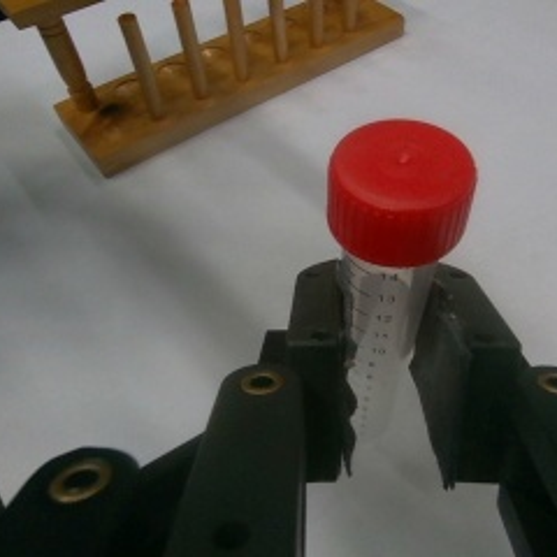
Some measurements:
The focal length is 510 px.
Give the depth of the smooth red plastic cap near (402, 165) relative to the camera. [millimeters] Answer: 60 millimeters
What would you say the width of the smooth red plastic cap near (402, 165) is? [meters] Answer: 0.017 meters
